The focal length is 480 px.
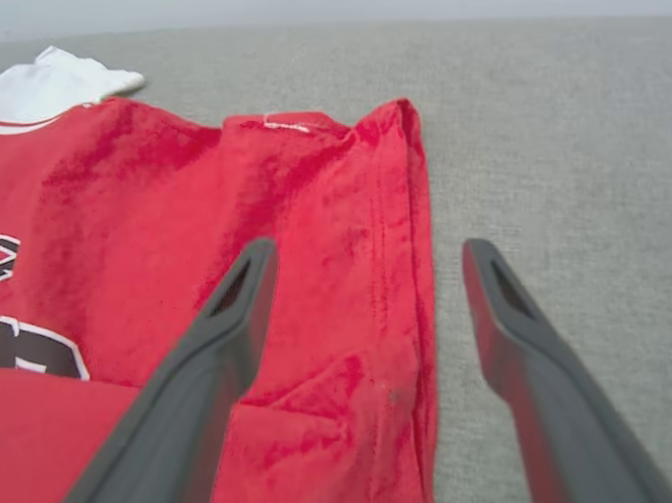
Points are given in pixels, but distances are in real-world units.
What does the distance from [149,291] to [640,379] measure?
0.662ft

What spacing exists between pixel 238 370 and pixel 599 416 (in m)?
0.057

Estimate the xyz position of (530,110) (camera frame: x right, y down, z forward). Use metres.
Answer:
(0.109, -0.079, 0.260)

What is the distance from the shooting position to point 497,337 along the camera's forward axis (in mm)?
83

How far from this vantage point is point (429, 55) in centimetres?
32.1

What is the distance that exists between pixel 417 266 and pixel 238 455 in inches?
3.92

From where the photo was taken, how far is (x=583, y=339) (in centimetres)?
17.6

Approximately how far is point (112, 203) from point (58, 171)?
0.030 metres

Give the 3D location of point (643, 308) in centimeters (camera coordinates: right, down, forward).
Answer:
(11.9, 2.2, 17.9)

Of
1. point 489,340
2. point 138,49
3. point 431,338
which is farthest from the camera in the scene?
point 138,49

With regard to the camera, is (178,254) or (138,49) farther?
(138,49)

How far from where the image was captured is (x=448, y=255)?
20.7 cm

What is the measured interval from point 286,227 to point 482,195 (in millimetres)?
95

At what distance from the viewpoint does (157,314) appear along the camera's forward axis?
214mm

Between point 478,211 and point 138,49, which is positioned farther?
point 138,49

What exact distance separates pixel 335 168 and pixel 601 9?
1.332 ft

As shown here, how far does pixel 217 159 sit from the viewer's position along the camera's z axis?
0.262 meters

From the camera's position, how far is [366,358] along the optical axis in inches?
6.98

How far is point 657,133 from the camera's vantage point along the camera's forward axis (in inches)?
9.21

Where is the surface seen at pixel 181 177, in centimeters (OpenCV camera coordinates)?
(-8.3, -4.1, 26.3)

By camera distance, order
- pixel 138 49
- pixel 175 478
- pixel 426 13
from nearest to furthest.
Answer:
pixel 175 478 → pixel 138 49 → pixel 426 13

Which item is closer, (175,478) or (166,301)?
(175,478)

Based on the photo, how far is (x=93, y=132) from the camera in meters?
0.254
